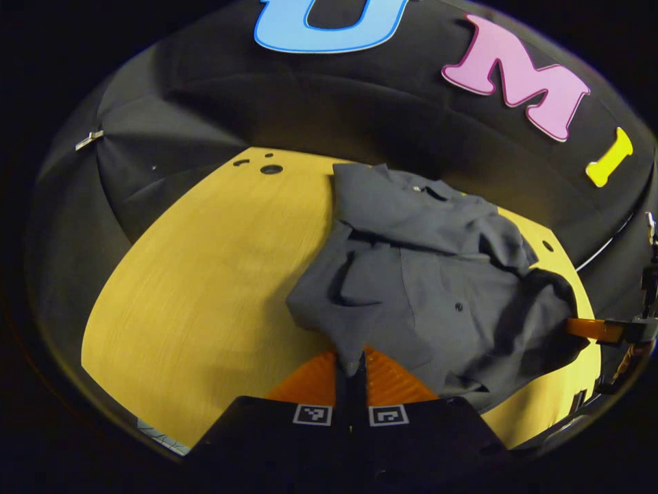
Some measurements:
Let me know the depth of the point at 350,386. roughly 8.7 cm
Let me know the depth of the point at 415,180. roughly 49.8 cm
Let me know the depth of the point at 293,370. roughly 19.2 cm
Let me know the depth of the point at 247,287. roughly 26.0 cm
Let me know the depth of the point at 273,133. roughly 49.8 cm
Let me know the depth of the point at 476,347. roughly 20.4 cm
